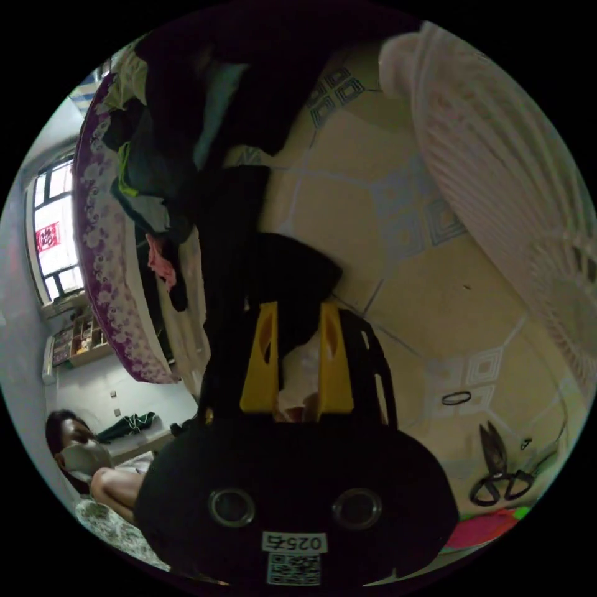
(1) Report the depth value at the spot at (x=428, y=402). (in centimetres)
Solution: Approximately 12.9 cm
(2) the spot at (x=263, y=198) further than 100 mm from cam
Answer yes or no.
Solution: Yes
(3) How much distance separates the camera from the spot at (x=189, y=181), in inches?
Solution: Approximately 9.2 in
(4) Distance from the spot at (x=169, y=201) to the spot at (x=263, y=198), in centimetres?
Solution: Approximately 37.2 cm
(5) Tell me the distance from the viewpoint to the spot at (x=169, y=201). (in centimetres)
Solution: Approximately 35.2 cm
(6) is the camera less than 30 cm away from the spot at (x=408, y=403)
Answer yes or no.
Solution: Yes
